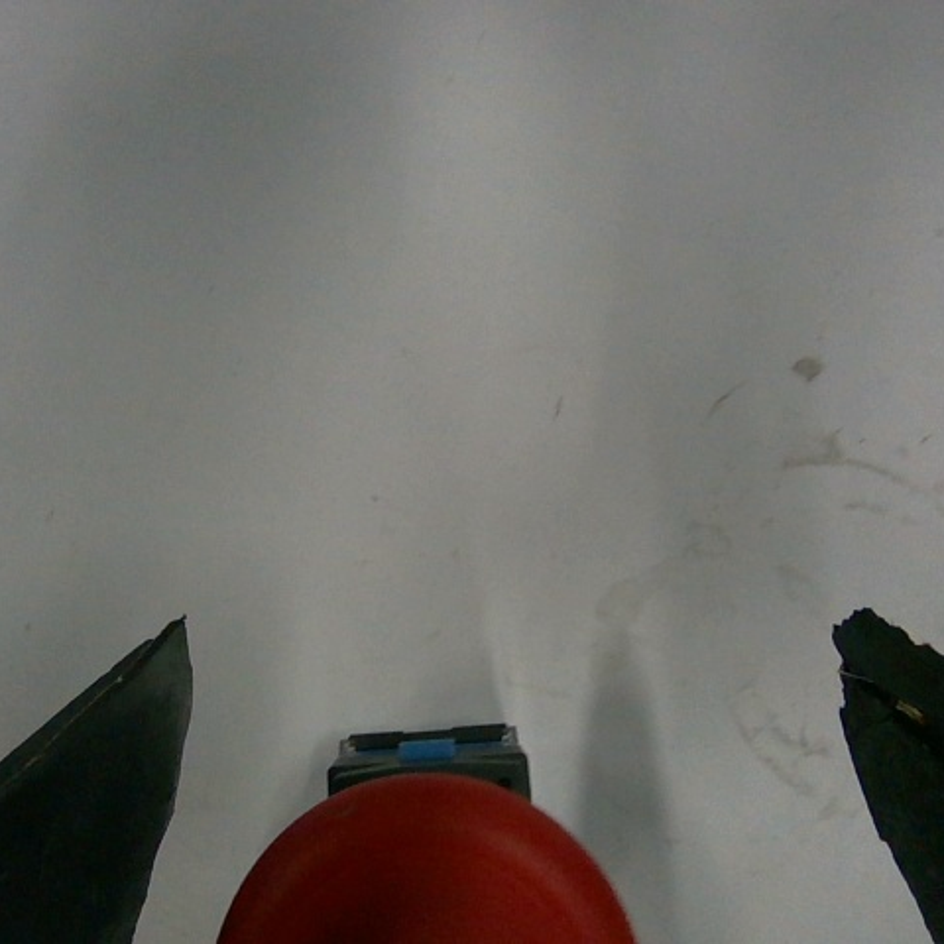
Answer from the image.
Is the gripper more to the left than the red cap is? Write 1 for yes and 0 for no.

0

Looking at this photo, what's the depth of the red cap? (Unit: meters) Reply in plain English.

The camera sees the red cap at a depth of 0.08 m.

